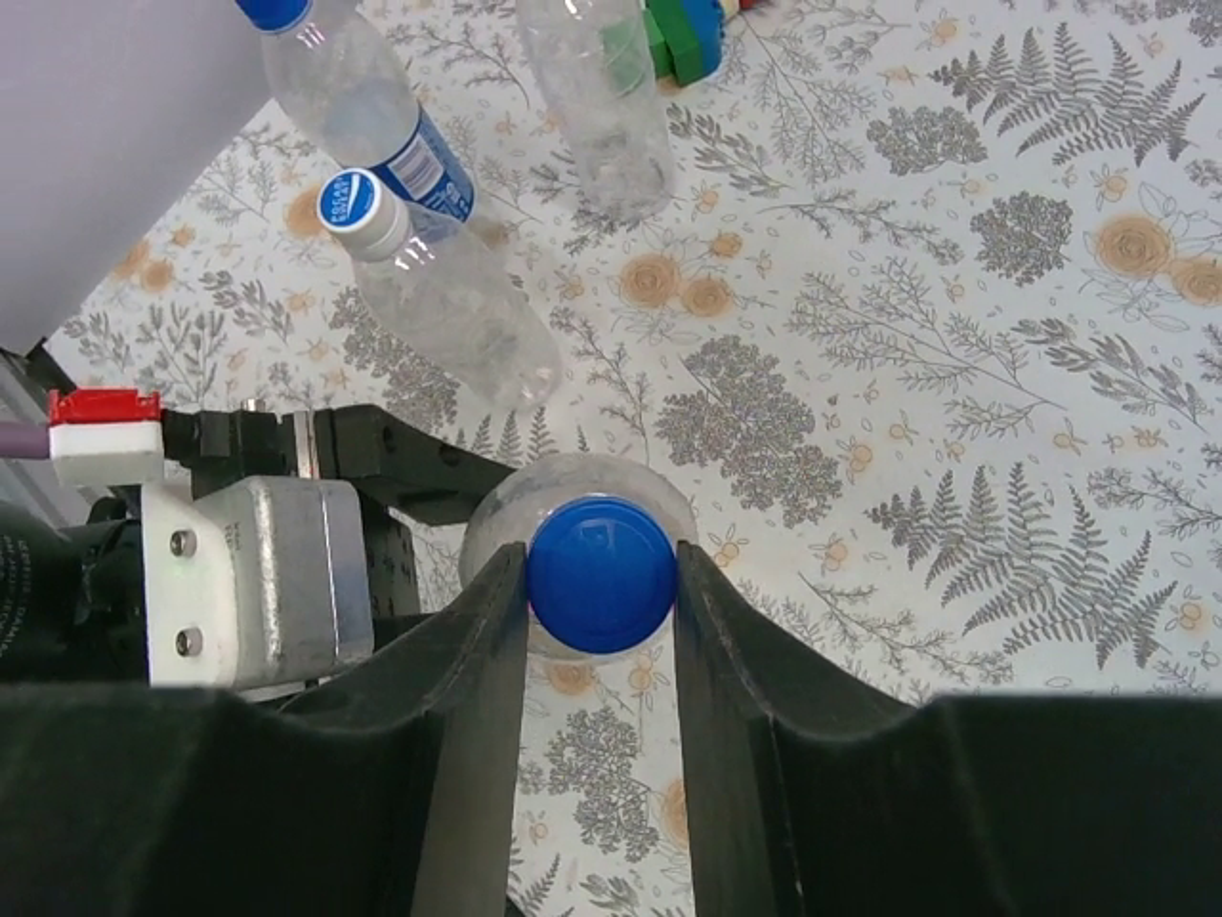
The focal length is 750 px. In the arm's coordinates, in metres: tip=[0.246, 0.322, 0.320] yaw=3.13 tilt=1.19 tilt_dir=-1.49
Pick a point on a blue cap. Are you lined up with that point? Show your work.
Blue cap: at (600, 562)
Spot straight below the gripper: (604, 563)
Offset right in the image ~ 0.001 m
Offset up in the image ~ -0.001 m
Image right, in the arm's axes = (cos(yaw), sin(yaw)) = (cos(3.13), sin(3.13)) = (-1.000, 0.012)
Image up, in the arm's axes = (-sin(yaw), cos(yaw)) = (-0.012, -1.000)
Move = offset right * image right + offset up * image up = 0.001 * (-1.000, 0.012) + (-0.001) * (-0.012, -1.000) = (-0.001, 0.001) m
Goal = tip + move = (0.246, 0.322) + (-0.001, 0.001) = (0.245, 0.323) m
Distance to move = sqrt((-0.001)**2 + 0.001**2) = 0.001 m
Lined up (within 0.02 m)? 0.001 < 0.02, so yes
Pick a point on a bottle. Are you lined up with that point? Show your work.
Bottle: at (430, 281)
Spot straight below the gripper: (604, 563)
Offset right in the image ~ -0.114 m
Offset up in the image ~ 0.156 m
Image right, in the arm's axes = (cos(yaw), sin(yaw)) = (cos(3.13), sin(3.13)) = (-1.000, 0.012)
Image up, in the arm's axes = (-sin(yaw), cos(yaw)) = (-0.012, -1.000)
Move = offset right * image right + offset up * image up = -0.114 * (-1.000, 0.012) + 0.156 * (-0.012, -1.000) = (0.112, -0.157) m
Goal = tip + move = (0.246, 0.322) + (0.112, -0.157) = (0.358, 0.165) m
Distance to move = sqrt(0.112**2 + (-0.157)**2) = 0.193 m
Lined up (within 0.02 m)? 0.193 >= 0.02, so no
